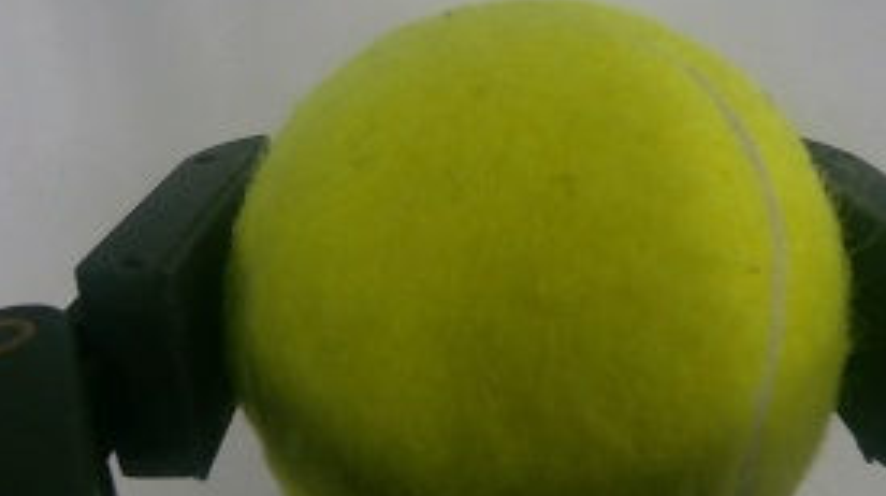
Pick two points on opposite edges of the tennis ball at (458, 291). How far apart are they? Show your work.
Actual span ≈ 6.6 cm
Edges: (230, 291), (845, 291)
Apparent span = 845 - 230 = 615 px
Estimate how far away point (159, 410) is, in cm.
7.5
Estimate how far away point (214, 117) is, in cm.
19.8
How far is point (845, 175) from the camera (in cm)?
9.2
